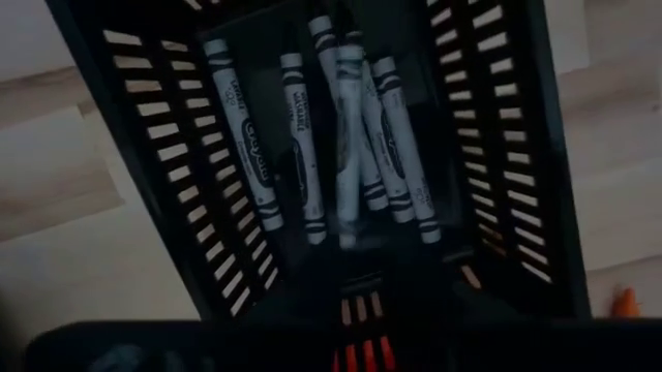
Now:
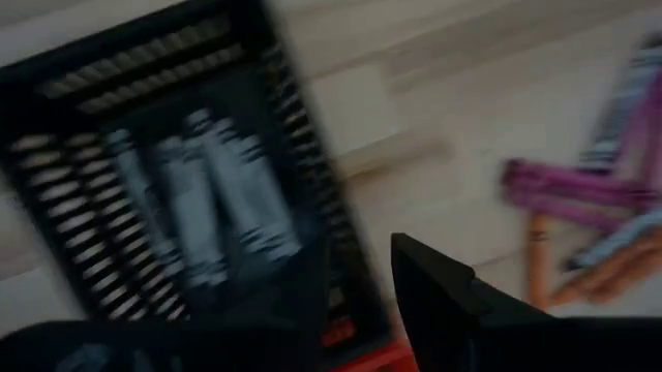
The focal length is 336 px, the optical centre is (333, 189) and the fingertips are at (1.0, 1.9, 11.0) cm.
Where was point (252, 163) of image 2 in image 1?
[386, 94]
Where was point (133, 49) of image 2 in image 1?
out of view
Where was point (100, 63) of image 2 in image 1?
out of view
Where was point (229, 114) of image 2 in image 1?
[356, 27]
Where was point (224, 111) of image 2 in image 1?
[350, 22]
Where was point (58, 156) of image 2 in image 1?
[147, 65]
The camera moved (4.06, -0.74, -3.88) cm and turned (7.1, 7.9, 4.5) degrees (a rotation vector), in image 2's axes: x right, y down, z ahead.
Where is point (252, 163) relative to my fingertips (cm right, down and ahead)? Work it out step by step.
Same point in image 1: (386, 94)
Lens distortion: small
Without the rotation = (386, 94) rotated by (-7.1, -7.9, -4.5) degrees = (333, 137)
Disparity in x = 333 − 252 = 81 px
Pixels from centre = 333 − 333 = 0 px
Depth = (focal length × move right − pixels from centre × move ahead) ÷ disparity = (336 × 4.06 − 0 × (-3.88)) ÷ 81 = (1364.16 − 0) ÷ 81 = 1364.16 ÷ 81 = 16.8 cm
Right of the camera = (x − centre x) × depth ÷ focal length = (252 − 333) × 16.8 ÷ 336 = -4.0 cm
Down from the camera = (y − centre y) × depth ÷ focal length = (163 − 189) × 16.8 ÷ 336 = -1.3 cm
From the fingertips = (right, down, depth) − fingertips = (-4.0, -1.3, 16.8) − (1.0, 1.9, 11.0) = (-5.0, -3.2, 5.8) cm
Between the fingers? no
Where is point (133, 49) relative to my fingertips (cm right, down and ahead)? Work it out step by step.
Same point in image 1: out of view, so can't triangulate
Depth ≈ 12.0 cm
Right of the camera = (x − centre x) × depth ÷ focal length = (133 − 333) × 12.0 ÷ 336 = -7.1 cm
Down from the camera = (y − centre y) × depth ÷ focal length = (49 − 189) × 12.0 ÷ 336 = -5.0 cm
From the fingertips = (right, down, depth) − fingertips = (-7.1, -5.0, 12.0) − (1.0, 1.9, 11.0) = (-8.1, -6.9, 1.0) cm
Between the fingers? no
